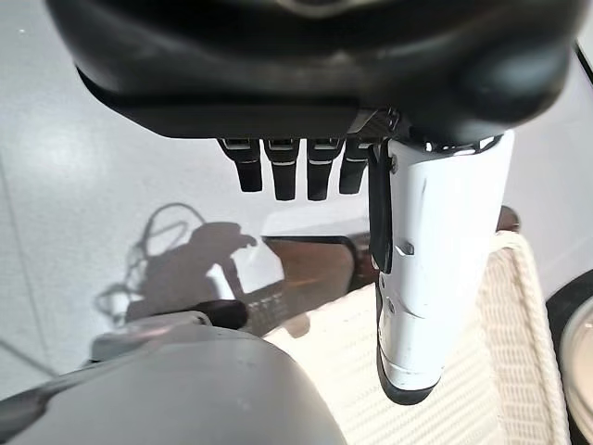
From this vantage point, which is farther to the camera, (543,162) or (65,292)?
(543,162)

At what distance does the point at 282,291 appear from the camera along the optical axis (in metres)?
0.61

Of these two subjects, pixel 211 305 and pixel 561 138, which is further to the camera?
pixel 561 138

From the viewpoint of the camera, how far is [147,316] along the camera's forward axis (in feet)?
1.71

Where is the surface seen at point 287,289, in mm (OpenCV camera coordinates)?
(-35, 149, 619)

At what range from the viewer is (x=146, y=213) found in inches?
21.50

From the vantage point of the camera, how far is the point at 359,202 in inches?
28.04

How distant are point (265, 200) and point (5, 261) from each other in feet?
1.41

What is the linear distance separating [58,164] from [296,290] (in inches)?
18.94

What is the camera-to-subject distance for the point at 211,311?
0.56 m

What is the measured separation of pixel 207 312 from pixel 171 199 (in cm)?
22.1

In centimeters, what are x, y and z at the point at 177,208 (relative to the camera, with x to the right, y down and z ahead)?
(-24.0, -1.7, 56.6)

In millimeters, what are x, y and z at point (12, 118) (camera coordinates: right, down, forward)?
(-482, -164, 493)

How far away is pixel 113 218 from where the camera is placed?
525 millimetres

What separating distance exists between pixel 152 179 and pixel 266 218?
0.739 ft

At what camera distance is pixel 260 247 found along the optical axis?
61.3cm

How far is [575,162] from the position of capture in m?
0.81

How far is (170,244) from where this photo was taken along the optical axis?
553 millimetres

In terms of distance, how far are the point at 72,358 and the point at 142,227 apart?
0.753 ft

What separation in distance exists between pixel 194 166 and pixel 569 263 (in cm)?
90.7
